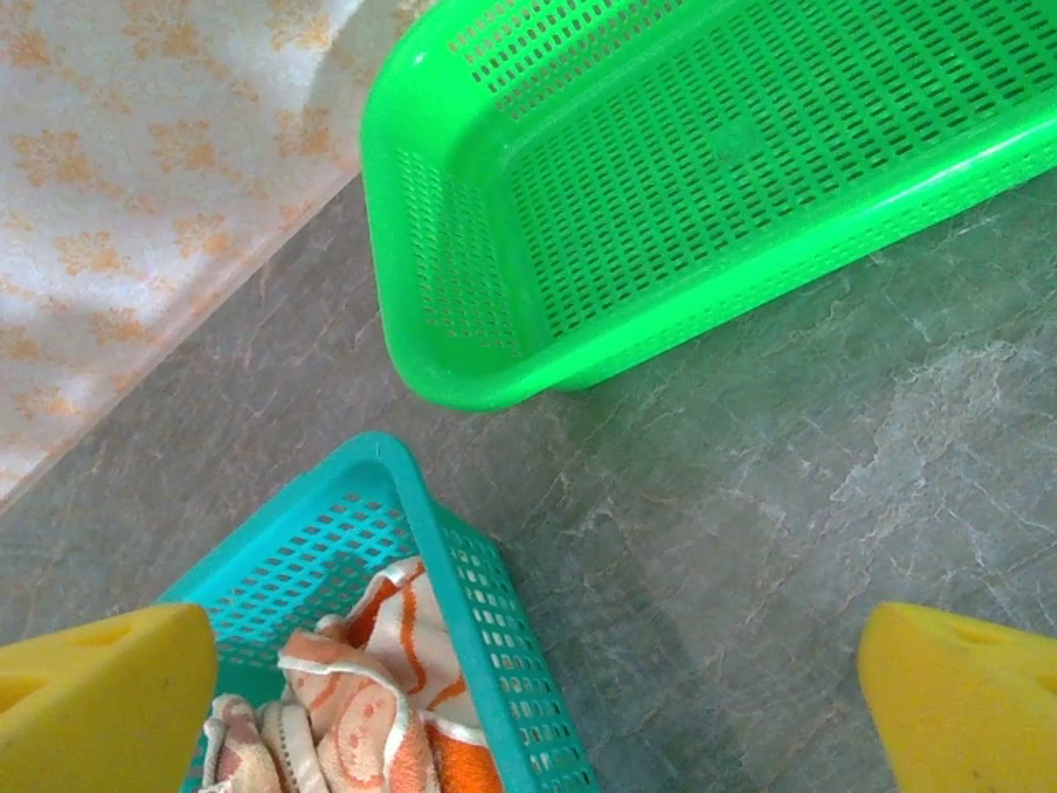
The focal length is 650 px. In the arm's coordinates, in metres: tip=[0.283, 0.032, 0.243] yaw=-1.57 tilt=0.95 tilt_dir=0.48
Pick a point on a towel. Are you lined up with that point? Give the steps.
Towel: pixel (372, 714)
Spot straight below the gripper: (832, 628)
Offset right in the image: about -0.199 m
Offset up in the image: about -0.038 m
Image right, in the arm's axes = (cos(yaw), sin(yaw)) = (cos(-1.57), sin(-1.57)) = (0.001, -1.000)
Image up, in the arm's axes = (-sin(yaw), cos(yaw)) = (1.000, 0.001)
Move = offset right * image right + offset up * image up = -0.199 * (0.001, -1.000) + (-0.038) * (1.000, 0.001) = (-0.038, 0.199) m
Goal = tip + move = (0.283, 0.032) + (-0.038, 0.199) = (0.245, 0.231) m
Length of the move = sqrt((-0.038)^2 + 0.199^2) = 0.203 m
Lined up (within 0.02 m)? 0.203 >= 0.02, so no
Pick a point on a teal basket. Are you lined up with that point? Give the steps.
Teal basket: pixel (299, 562)
Spot straight below the gripper: (832, 628)
Offset right in the image: about -0.245 m
Offset up in the image: about 0.034 m
Image right, in the arm's axes = (cos(yaw), sin(yaw)) = (cos(-1.57), sin(-1.57)) = (0.001, -1.000)
Image up, in the arm's axes = (-sin(yaw), cos(yaw)) = (1.000, 0.001)
Move = offset right * image right + offset up * image up = -0.245 * (0.001, -1.000) + 0.034 * (1.000, 0.001) = (0.034, 0.245) m
Goal = tip + move = (0.283, 0.032) + (0.034, 0.245) = (0.317, 0.277) m
Length of the move = sqrt(0.034^2 + 0.245^2) = 0.247 m
Lined up (within 0.02 m)? 0.247 >= 0.02, so no
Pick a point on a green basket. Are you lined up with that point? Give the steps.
Green basket: pixel (600, 177)
Spot straight below the gripper: (832, 628)
Offset right in the image: about -0.093 m
Offset up in the image: about 0.265 m
Image right, in the arm's axes = (cos(yaw), sin(yaw)) = (cos(-1.57), sin(-1.57)) = (0.001, -1.000)
Image up, in the arm's axes = (-sin(yaw), cos(yaw)) = (1.000, 0.001)
Move = offset right * image right + offset up * image up = -0.093 * (0.001, -1.000) + 0.265 * (1.000, 0.001) = (0.265, 0.093) m
Goal = tip + move = (0.283, 0.032) + (0.265, 0.093) = (0.548, 0.125) m
Length of the move = sqrt(0.265^2 + 0.093^2) = 0.281 m
Lined up (within 0.02 m)? 0.281 >= 0.02, so no
